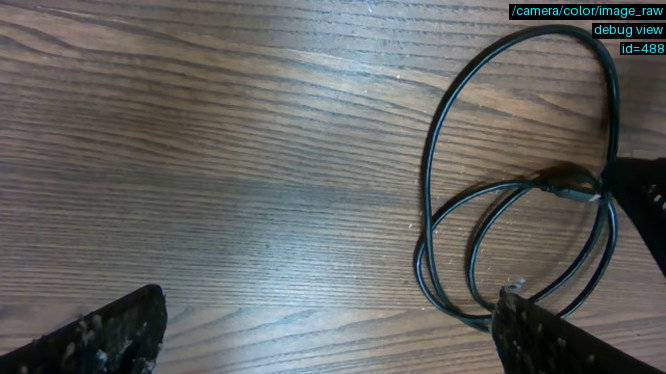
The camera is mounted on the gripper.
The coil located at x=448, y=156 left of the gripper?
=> Nope.
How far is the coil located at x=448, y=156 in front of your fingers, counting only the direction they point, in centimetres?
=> The along-axis distance from the fingertips to the coil located at x=448, y=156 works out to 12.5 centimetres.
